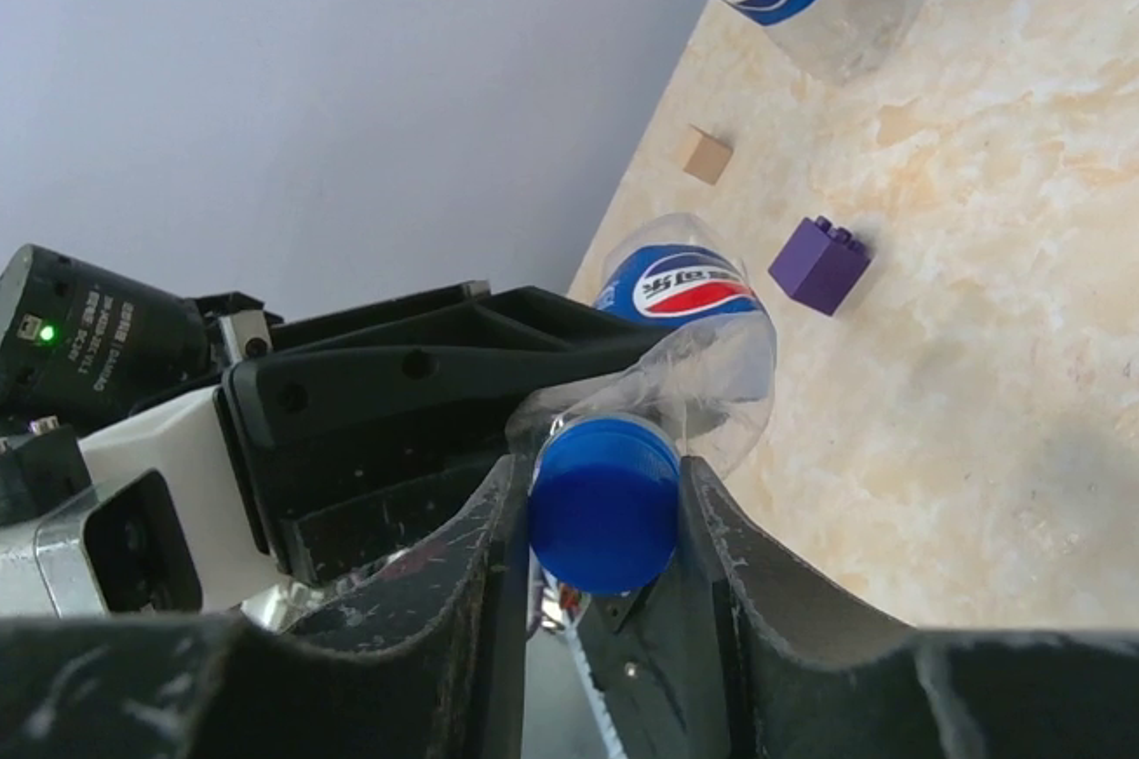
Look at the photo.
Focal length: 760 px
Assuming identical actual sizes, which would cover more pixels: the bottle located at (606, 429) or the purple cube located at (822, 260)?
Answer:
the bottle
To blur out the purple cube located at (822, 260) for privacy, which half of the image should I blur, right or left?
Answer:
right
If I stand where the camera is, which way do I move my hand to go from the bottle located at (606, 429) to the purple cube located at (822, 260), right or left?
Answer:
right
